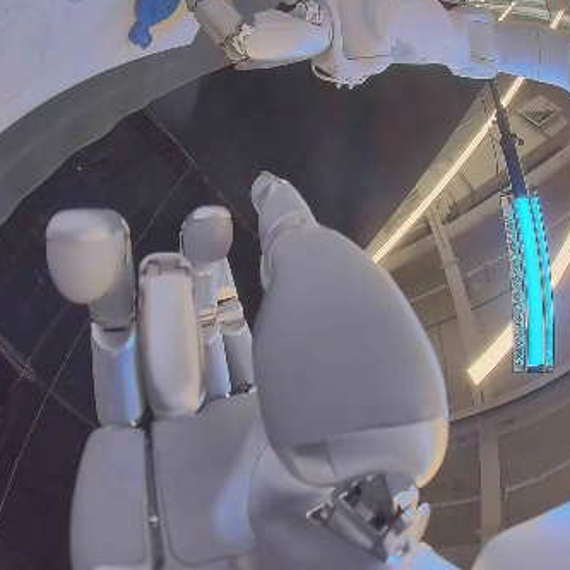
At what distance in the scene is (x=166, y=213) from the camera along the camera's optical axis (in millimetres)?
758

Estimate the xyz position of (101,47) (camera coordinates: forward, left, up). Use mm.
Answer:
(127, 174, 177)

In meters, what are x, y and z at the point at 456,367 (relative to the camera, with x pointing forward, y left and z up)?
(1.922, -1.700, -0.691)

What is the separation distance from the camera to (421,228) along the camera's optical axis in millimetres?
2789

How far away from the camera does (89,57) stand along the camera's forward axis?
0.401 ft

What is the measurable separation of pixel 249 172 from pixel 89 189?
1.937ft

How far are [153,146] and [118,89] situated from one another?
1.898 feet

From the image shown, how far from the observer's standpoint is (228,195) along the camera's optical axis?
929 mm

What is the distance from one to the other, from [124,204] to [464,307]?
7.925 ft

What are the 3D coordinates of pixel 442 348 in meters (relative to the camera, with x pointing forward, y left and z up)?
(2.139, -1.676, -0.573)

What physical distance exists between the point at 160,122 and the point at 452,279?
2.45 meters

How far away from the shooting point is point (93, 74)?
5.58 inches

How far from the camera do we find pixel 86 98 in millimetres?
160

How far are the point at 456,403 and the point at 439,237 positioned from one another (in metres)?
1.41

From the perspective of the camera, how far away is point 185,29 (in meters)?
0.23

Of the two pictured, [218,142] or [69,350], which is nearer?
[69,350]

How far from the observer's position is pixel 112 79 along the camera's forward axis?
17.8 centimetres

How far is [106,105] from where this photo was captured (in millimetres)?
202

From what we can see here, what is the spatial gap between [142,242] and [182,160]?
0.32 meters

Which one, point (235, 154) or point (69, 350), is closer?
point (69, 350)
